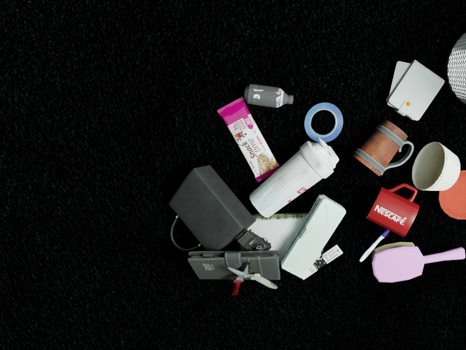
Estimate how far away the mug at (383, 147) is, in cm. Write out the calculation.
Endpoints: (402, 130), (368, 168)
Real size: about 11.8 cm
Size in pixels = sqrt((402 - 368)^2 + (168 - 130)^2) = 51 px
Focal length: about 450 px
Distance = focal length * real size / size in pixels = 450 * 11.8 / 51 = 104.1 cm
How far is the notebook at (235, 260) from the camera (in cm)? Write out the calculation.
Endpoints: (189, 264), (279, 264)
Real size: about 21.8 cm
Size in pixels = 279 - 189 = 90 px
Distance = focal length * real size / size in pixels = 450 * 21.8 / 90 = 109.0 cm
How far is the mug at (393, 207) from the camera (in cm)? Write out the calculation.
Endpoints: (409, 184), (386, 229)
Real size: about 11.8 cm
Size in pixels = sqrt((409 - 386)^2 + (229 - 184)^2) = 51 px
Distance = focal length * real size / size in pixels = 450 * 11.8 / 51 = 104.1 cm
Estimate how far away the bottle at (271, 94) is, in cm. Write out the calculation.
Endpoints: (244, 93), (293, 100)
Real size: about 11.4 cm
Size in pixels = sqrt((293 - 244)^2 + (100 - 93)^2) = 49 px
Distance = focal length * real size / size in pixels = 450 * 11.4 / 49 = 104.7 cm
